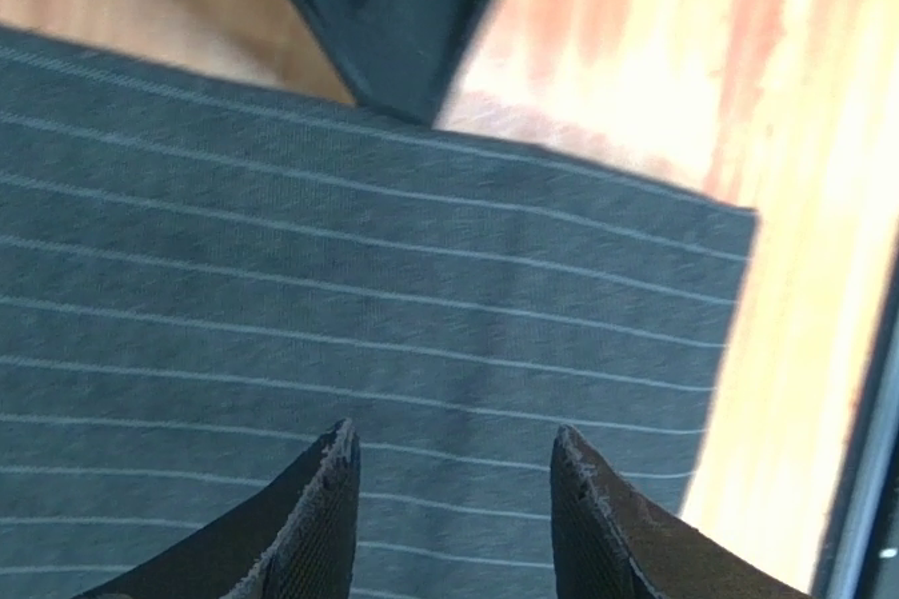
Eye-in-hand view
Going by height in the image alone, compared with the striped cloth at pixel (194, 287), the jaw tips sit lower.
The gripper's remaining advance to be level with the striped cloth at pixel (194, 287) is 6.3 centimetres.
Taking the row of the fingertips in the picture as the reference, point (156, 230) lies above it.
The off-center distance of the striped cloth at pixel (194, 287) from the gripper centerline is 6.4 centimetres to the left.
